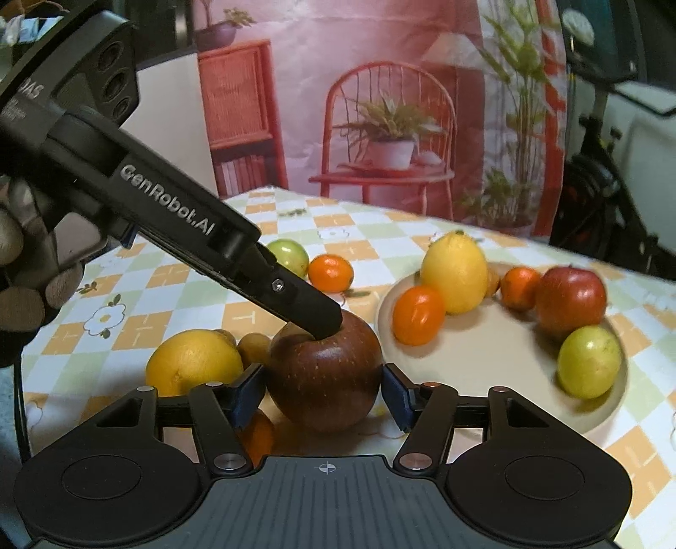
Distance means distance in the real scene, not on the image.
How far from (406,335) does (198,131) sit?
1153 mm

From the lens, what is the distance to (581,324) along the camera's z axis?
0.518ft

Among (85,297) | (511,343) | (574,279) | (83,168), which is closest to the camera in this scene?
(83,168)

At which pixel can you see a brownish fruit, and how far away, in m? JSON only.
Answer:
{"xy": [254, 349], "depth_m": 0.199}

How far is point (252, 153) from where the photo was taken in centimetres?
80.6

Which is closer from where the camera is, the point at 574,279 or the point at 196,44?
the point at 574,279

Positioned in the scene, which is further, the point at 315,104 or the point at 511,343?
the point at 315,104

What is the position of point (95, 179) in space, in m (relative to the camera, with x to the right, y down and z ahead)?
(-0.063, -0.032, 0.066)

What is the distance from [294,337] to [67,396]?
21.8cm

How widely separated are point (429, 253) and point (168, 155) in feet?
3.849

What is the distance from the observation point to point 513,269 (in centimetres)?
22.5

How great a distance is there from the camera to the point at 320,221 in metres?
0.451

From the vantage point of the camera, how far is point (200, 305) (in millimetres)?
286

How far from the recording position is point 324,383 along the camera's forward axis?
11.8 centimetres

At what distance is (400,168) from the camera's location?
2.859ft

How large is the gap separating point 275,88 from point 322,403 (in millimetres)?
855

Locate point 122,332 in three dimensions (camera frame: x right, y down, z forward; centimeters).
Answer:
(-19.3, 3.6, 25.7)

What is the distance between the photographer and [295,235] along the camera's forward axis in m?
0.415
